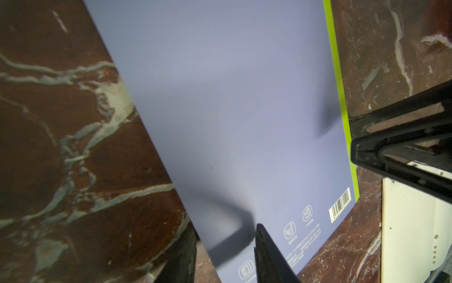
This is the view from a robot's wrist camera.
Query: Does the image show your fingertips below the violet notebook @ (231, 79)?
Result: Yes
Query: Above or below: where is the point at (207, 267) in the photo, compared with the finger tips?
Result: Below
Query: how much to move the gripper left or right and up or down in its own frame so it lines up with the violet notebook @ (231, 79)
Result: 0.003 meters to the right, 0.077 meters up
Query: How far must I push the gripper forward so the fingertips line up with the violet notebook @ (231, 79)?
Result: Roughly 0.028 meters
